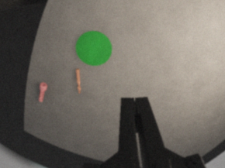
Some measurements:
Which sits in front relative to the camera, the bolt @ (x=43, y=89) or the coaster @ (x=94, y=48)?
The coaster
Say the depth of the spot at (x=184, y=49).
~344mm
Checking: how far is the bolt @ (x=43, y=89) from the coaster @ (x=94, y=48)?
~223mm
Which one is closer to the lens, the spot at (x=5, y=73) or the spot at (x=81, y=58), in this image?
The spot at (x=81, y=58)
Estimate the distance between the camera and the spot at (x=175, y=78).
~399mm
